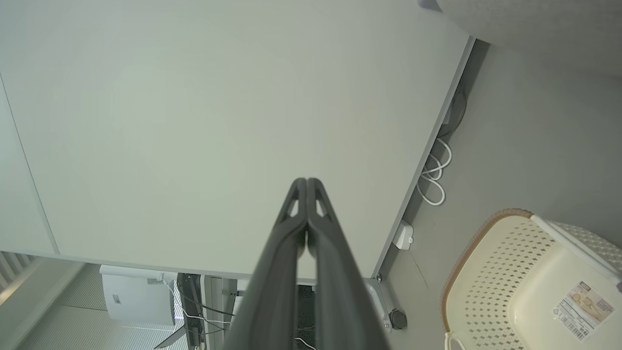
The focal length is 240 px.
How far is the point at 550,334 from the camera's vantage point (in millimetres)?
393

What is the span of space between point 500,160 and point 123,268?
4.347 ft

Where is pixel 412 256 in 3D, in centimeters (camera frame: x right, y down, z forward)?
(35.7, 28.7, 84.7)

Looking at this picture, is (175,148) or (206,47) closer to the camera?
(206,47)

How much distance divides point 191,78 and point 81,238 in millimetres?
694

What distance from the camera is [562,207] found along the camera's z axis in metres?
0.41

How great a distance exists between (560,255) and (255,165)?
0.69 metres

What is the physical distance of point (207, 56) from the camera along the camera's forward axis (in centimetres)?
55.9

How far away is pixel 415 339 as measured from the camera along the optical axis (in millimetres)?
770

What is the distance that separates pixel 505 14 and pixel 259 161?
0.59m

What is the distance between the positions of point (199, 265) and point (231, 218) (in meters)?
0.26

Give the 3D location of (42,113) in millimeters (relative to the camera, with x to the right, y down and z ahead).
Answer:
(-702, -159, 584)

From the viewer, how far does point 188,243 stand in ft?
2.71

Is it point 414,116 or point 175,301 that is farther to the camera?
point 175,301

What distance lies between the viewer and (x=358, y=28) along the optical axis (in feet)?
1.83

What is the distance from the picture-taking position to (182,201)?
74.3 centimetres

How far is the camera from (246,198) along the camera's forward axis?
755 millimetres

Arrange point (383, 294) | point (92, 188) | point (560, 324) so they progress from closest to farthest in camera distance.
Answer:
point (560, 324)
point (92, 188)
point (383, 294)

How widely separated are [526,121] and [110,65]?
953 mm

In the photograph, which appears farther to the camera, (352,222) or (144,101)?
(352,222)

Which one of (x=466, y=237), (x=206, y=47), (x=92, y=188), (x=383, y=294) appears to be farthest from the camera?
(x=383, y=294)

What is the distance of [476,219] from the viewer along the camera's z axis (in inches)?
23.90

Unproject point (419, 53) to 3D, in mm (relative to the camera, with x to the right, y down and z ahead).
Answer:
(269, -304, 593)
